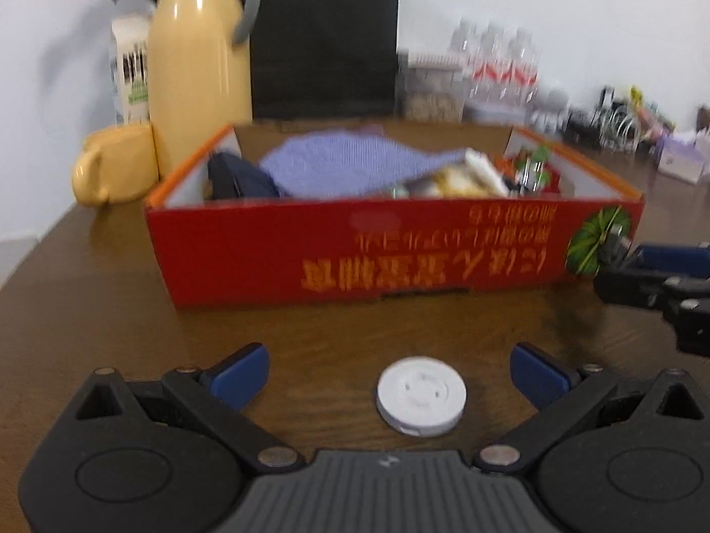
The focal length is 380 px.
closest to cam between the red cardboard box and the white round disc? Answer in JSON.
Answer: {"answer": "white round disc"}
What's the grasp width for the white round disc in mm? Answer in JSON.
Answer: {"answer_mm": 41}
